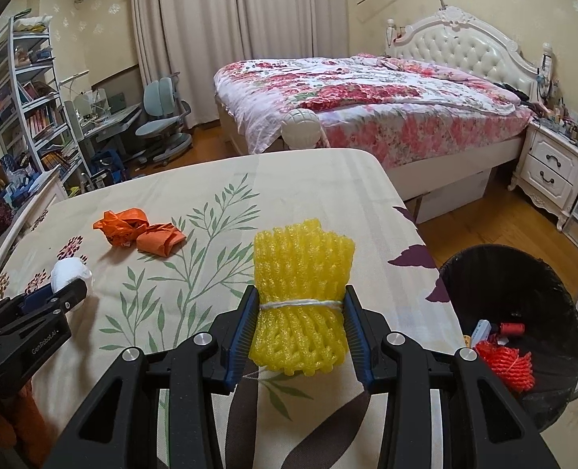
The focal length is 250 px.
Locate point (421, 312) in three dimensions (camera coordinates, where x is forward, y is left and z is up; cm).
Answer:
(15.7, -9.7, -5.8)

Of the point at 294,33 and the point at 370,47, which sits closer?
the point at 294,33

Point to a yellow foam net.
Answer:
(302, 294)

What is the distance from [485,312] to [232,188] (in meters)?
0.418

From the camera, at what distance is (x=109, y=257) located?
0.231 meters

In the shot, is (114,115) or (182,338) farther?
(114,115)

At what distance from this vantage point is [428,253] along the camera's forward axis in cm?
19.8

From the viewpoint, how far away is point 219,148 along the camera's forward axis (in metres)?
2.080

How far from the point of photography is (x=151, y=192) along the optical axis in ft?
1.068

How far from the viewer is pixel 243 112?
2.273 ft

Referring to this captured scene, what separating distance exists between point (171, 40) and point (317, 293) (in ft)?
9.562

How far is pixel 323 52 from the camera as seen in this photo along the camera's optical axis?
7.956ft

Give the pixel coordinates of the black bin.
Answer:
[541,294]

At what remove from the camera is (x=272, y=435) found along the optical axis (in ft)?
0.352

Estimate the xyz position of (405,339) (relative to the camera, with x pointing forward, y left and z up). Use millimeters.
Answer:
(71, -38, -35)

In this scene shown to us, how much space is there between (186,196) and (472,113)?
1074 mm

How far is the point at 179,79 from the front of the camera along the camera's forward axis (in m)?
2.094

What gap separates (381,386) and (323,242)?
6.6 centimetres

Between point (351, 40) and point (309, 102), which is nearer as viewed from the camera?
point (309, 102)
